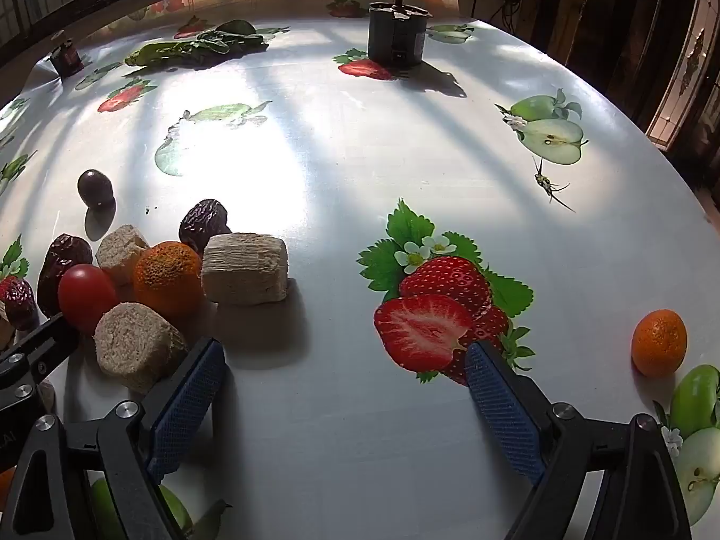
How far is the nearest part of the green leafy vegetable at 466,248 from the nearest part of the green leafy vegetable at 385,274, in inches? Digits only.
1
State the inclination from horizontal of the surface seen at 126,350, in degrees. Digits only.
1
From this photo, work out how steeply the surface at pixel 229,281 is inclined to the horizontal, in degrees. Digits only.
66
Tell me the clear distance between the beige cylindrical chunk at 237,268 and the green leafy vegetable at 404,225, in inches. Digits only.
2
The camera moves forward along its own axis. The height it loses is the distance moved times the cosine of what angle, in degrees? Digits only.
34
